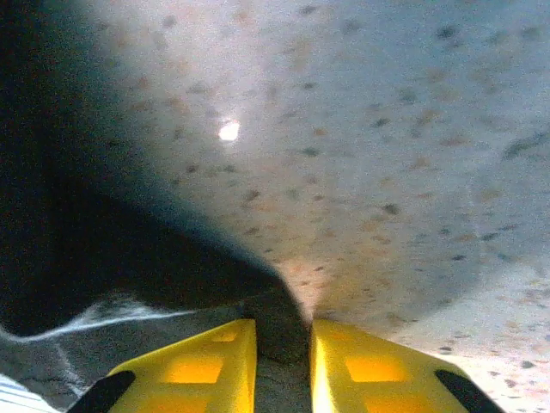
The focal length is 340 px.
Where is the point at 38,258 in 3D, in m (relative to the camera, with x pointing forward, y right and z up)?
(0.080, -0.057, -0.012)

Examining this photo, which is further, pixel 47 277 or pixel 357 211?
pixel 47 277

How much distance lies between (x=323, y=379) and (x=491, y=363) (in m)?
0.049

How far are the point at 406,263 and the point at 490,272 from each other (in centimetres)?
1.5

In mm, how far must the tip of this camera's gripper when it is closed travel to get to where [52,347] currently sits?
86

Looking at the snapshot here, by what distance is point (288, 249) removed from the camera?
0.240ft

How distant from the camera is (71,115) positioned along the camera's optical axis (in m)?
0.063

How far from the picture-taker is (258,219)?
69 mm

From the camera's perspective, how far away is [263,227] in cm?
7.0

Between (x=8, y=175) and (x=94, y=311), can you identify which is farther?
(x=94, y=311)

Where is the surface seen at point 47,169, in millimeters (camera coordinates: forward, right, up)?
(72, -49, 9)

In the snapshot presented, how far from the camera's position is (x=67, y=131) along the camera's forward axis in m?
0.065

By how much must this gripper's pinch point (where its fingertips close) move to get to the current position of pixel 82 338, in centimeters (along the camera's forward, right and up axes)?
(1.9, -6.6, -0.9)

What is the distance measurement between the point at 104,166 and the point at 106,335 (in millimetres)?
65

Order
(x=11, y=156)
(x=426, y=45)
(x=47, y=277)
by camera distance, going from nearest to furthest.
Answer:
(x=426, y=45)
(x=11, y=156)
(x=47, y=277)

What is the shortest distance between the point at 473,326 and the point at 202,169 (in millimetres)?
69

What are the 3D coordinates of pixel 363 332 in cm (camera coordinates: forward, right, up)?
(7.9, 2.1, -2.9)

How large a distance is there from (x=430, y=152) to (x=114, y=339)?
108mm

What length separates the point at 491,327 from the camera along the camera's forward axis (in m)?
0.074

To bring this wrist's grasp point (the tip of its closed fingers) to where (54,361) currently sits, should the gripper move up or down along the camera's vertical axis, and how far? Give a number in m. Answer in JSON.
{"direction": "down", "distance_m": 0.022}

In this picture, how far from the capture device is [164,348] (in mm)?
72

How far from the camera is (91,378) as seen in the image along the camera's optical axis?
127mm

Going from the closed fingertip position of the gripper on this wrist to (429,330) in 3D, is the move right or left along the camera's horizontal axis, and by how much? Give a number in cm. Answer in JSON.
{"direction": "right", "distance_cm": 3.5}

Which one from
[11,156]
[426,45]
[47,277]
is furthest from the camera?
[47,277]

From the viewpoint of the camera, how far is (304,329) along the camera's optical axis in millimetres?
91

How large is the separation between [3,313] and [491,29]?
0.112 m

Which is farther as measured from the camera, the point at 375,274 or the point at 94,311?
the point at 94,311
